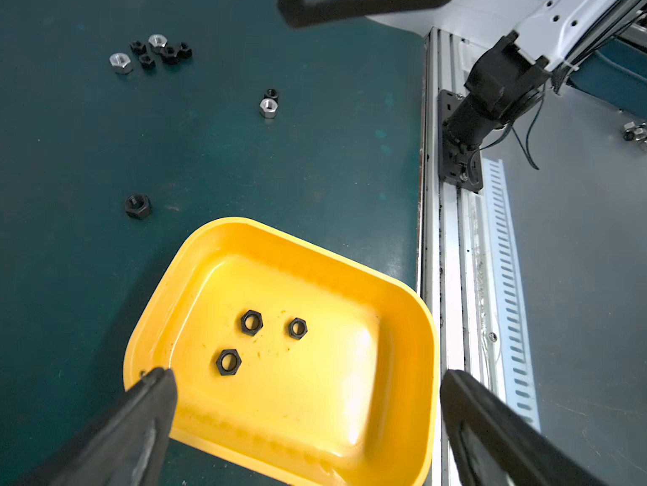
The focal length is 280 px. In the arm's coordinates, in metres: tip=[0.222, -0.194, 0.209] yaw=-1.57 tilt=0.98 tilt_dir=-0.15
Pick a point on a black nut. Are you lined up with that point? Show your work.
Black nut: at (230, 353)
Where the gripper would land if lowered straight down: (263, 387)
Offset right in the picture ≈ -0.033 m
Offset up in the picture ≈ 0.026 m
Picture right, in the arm's axes = (cos(yaw), sin(yaw)) = (cos(-1.57), sin(-1.57)) = (0.001, -1.000)
Picture up, in the arm's axes = (-sin(yaw), cos(yaw)) = (1.000, 0.001)
Move = offset right × picture right + offset up × picture up = -0.033 × (0.001, -1.000) + 0.026 × (1.000, 0.001) = (0.026, 0.033) m
Target = tip + move = (0.222, -0.194) + (0.026, 0.033) = (0.248, -0.161) m
Length of the move = √(0.026² + 0.033²) = 0.042 m
Lined up (within 0.02 m)? 0.042 ≥ 0.02, so no
